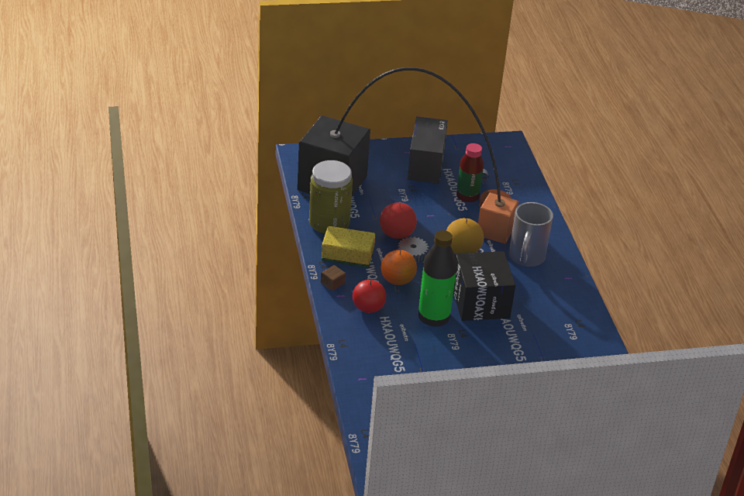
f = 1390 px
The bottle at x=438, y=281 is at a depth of 7.9 feet.
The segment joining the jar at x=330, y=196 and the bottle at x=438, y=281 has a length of 1.0 feet.
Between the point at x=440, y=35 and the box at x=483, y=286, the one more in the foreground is the box at x=483, y=286.
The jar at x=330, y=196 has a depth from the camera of 8.5 feet.
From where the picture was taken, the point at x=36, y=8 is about 15.6 feet away.
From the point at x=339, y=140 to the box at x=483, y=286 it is 1.5 feet.
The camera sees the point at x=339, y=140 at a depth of 8.8 feet.
